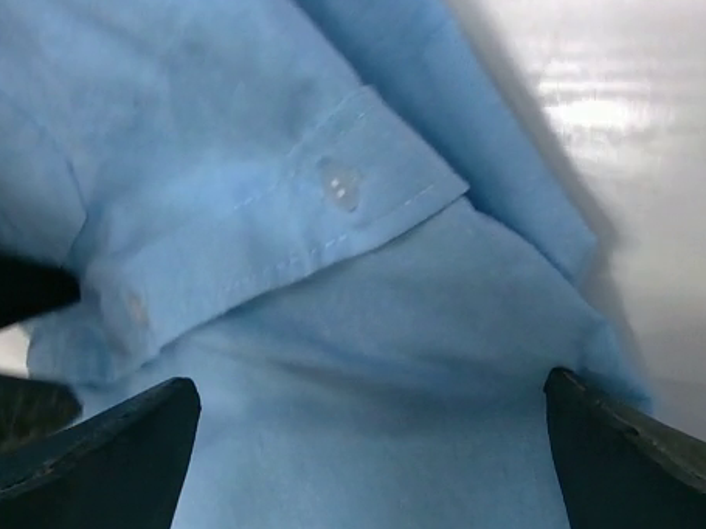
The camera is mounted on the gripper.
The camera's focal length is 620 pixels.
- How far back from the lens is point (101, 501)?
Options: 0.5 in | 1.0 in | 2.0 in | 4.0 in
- 4.0 in
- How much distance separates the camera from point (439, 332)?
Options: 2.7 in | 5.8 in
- 5.8 in
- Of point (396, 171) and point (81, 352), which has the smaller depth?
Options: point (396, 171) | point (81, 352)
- point (396, 171)
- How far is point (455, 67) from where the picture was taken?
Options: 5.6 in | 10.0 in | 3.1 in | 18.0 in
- 5.6 in
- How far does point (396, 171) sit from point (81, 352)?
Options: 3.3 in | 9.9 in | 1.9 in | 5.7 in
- 5.7 in
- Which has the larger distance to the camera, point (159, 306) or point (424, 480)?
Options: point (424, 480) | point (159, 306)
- point (159, 306)
